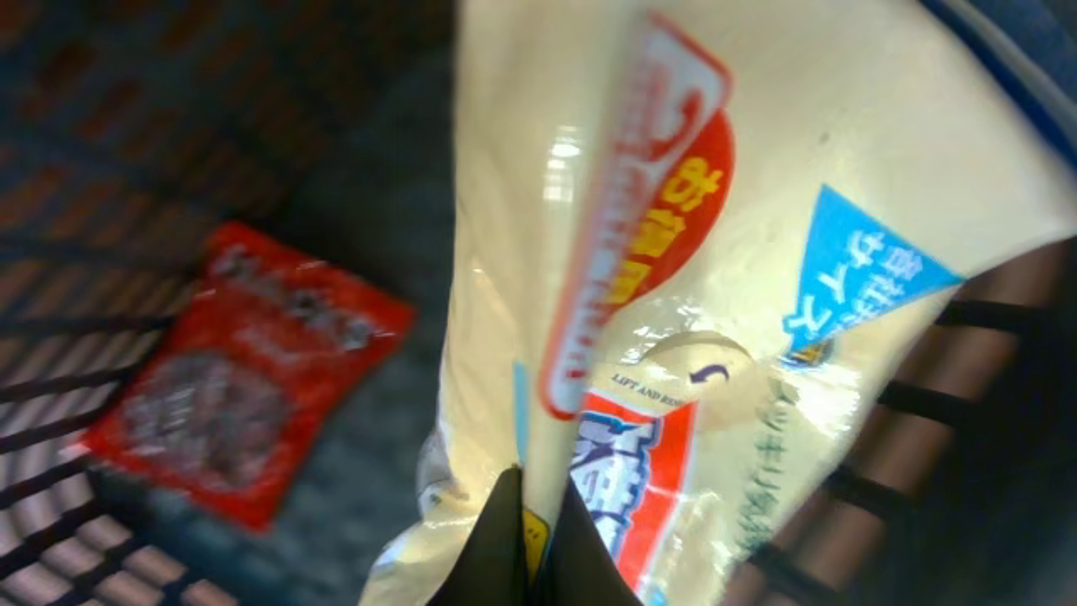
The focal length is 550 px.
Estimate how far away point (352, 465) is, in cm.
33.9
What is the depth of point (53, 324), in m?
0.217
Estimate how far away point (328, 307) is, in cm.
30.4
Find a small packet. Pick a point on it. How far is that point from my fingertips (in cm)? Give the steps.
Where the fingertips would meet: at (534, 497), depth ≈ 9.5 cm
Small packet: at (286, 329), depth ≈ 29.6 cm
Ahead = object depth − fingertip depth = 29.6 − 9.5 = 20.1 cm
Right of the fingertips ≈ -13.7 cm
Down from the fingertips ≈ -2.0 cm
Distance = √(ahead² + right² + down²) = √(20.1² + (-13.7)² + (-2.0)²) = 24.4 cm
